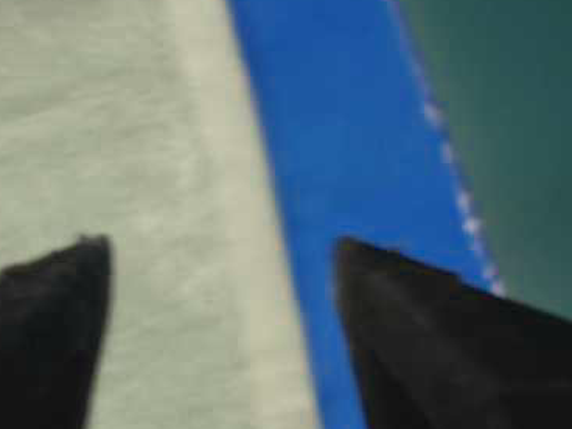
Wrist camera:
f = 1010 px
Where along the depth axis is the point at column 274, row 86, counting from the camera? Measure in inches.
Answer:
12.1
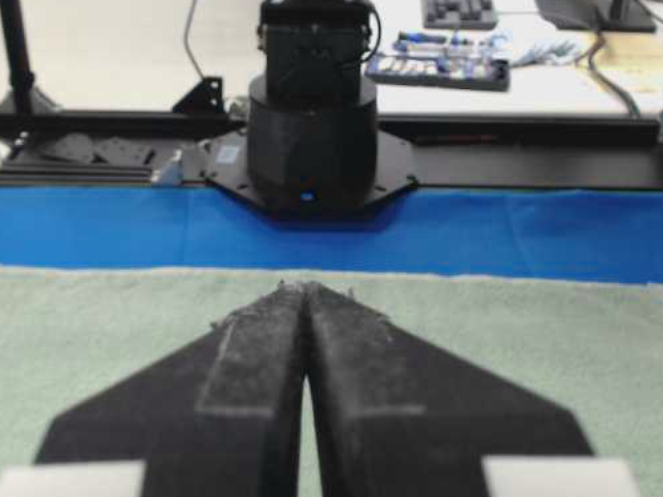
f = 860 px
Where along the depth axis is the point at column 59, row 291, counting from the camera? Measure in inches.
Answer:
26.1
